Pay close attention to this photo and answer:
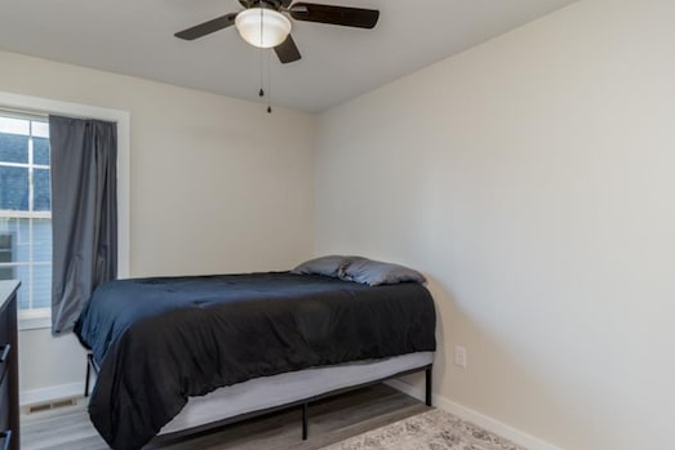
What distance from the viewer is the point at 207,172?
3536mm

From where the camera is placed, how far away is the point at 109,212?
9.77 ft

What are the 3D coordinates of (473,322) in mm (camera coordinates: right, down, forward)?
(912, 667, 2753)

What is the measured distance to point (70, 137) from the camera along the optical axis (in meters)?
2.84

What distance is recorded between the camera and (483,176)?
2.71 meters

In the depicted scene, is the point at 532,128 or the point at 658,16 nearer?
the point at 658,16

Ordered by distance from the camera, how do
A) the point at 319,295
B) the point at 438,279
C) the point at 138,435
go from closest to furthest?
the point at 138,435 < the point at 319,295 < the point at 438,279

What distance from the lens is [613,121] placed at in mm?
2130

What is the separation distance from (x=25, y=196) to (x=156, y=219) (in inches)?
36.9

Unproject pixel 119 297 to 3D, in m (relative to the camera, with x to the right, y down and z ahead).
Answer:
(-1.30, 0.43, 2.24)

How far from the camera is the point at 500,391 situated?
2.59 m

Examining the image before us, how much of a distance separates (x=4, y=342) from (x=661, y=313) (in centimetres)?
286

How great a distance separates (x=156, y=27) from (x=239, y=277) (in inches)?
74.9

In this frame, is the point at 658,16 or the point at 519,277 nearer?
the point at 658,16

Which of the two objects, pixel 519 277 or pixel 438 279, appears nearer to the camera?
pixel 519 277

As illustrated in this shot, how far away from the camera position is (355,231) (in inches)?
147

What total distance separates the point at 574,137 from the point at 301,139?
2604 mm

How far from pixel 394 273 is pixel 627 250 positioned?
1.34 m

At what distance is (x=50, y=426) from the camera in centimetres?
241

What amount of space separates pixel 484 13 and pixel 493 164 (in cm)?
90

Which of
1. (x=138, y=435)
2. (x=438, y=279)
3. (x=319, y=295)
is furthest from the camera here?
(x=438, y=279)

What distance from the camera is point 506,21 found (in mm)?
2443

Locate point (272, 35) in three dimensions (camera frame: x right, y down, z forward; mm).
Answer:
(-294, -854, 1759)
